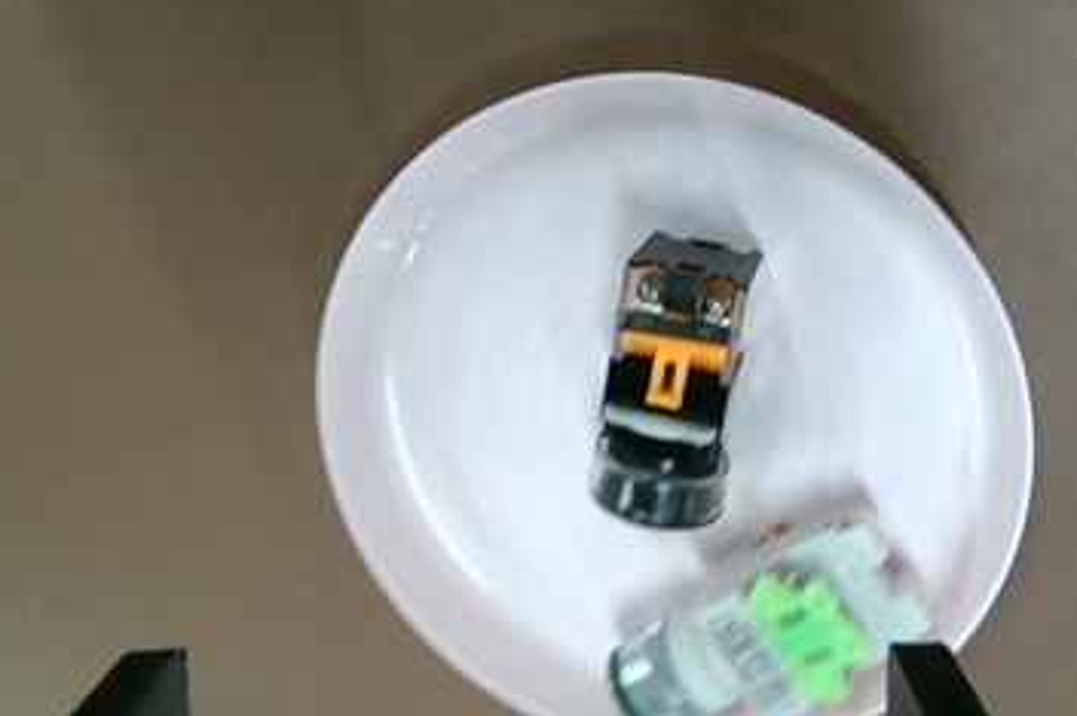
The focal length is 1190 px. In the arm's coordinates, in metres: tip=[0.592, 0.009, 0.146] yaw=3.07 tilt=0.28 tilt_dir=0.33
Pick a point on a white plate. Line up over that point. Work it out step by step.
White plate: pixel (469, 319)
Going straight down, the gripper lands at: (691, 384)
Error right in the image ≈ -0.065 m
Error up in the image ≈ 0.002 m
Image right, in the arm's axes = (cos(yaw), sin(yaw)) = (cos(3.07), sin(3.07)) = (-0.997, 0.072)
Image up, in the arm's axes = (-sin(yaw), cos(yaw)) = (-0.072, -0.997)
Move = error right × image right + error up × image up = -0.065 × (-0.997, 0.072) + 0.002 × (-0.072, -0.997) = (0.065, -0.007) m
Target = tip + move = (0.592, 0.009) + (0.065, -0.007) = (0.657, 0.002) m
Distance to move = √(0.065² + (-0.007)²) = 0.065 m
Lined up before the move (within 0.02 m)? 0.065 ≥ 0.02, so no
